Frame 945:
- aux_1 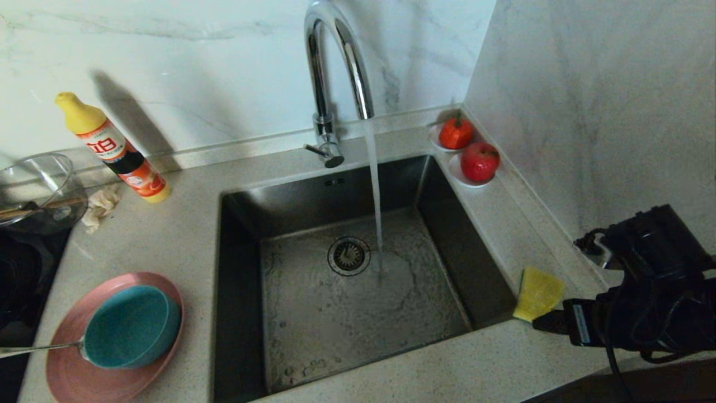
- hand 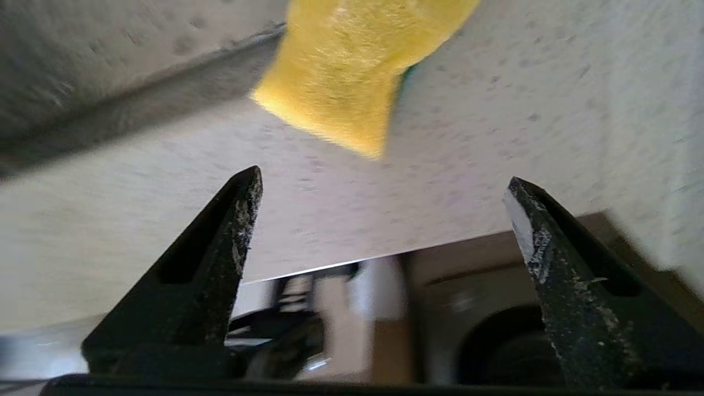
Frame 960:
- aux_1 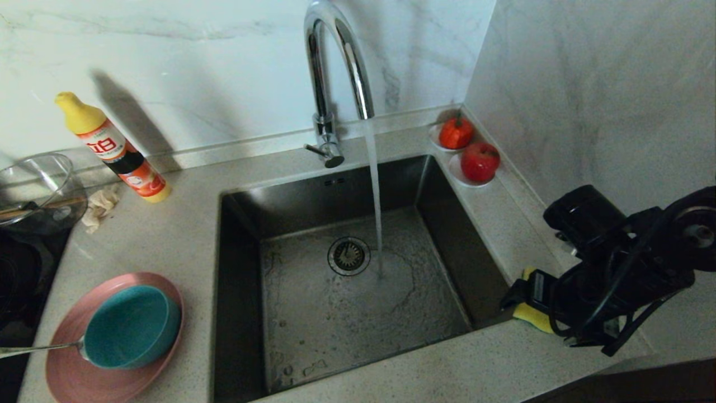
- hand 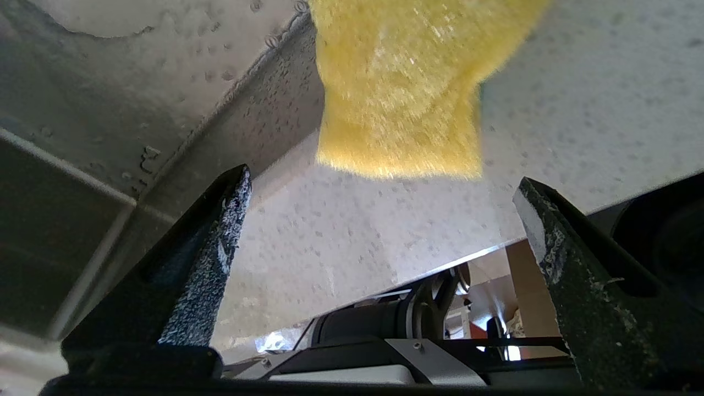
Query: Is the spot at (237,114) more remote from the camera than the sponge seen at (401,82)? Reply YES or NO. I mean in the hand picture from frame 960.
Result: YES
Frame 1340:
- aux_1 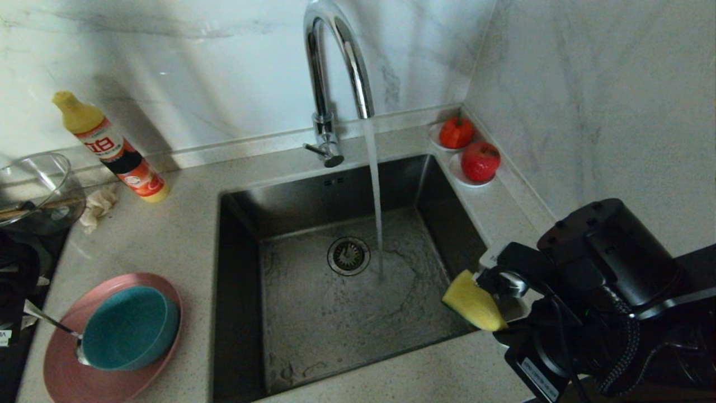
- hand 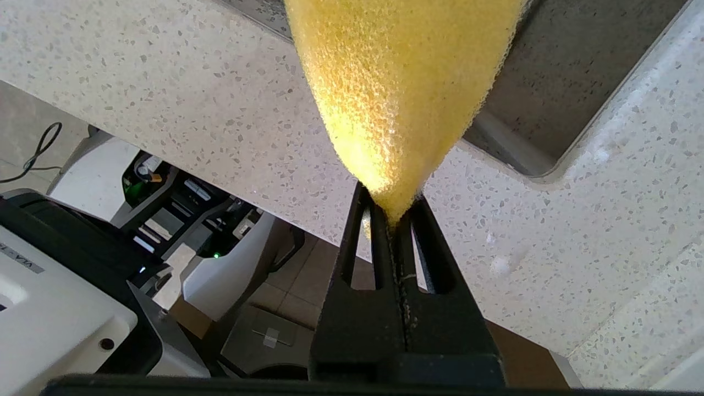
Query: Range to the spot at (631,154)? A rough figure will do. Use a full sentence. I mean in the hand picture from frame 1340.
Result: Looking through the camera, the spot at (631,154) is about 21 cm away.
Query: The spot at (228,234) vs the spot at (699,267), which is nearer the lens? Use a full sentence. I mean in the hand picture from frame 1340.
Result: Depth-wise, of the spot at (228,234) and the spot at (699,267), the nearer is the spot at (699,267).
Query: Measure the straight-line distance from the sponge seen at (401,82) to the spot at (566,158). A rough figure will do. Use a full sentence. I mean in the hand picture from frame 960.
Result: The real-world distance between the sponge seen at (401,82) and the spot at (566,158) is approximately 8 cm.
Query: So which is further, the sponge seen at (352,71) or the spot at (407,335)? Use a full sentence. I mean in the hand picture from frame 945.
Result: When the sponge seen at (352,71) and the spot at (407,335) are compared by camera distance, the farther is the spot at (407,335).
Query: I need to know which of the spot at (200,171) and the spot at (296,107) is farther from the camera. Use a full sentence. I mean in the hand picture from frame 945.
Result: Between the spot at (200,171) and the spot at (296,107), the object deeper in the scene is the spot at (200,171).
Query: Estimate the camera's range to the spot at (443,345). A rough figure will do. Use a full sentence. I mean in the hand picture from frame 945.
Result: The spot at (443,345) appears at a camera distance of 112 cm.
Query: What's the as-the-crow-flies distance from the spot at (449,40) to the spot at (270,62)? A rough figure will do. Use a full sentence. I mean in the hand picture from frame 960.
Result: The estimated distance from the spot at (270,62) to the spot at (449,40) is 25 cm.
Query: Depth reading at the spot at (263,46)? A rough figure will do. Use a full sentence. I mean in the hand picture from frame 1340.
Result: The spot at (263,46) appears at a camera distance of 20 cm.
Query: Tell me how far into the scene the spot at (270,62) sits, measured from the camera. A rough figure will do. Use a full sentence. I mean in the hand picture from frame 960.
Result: The spot at (270,62) sits 31 cm from the camera.
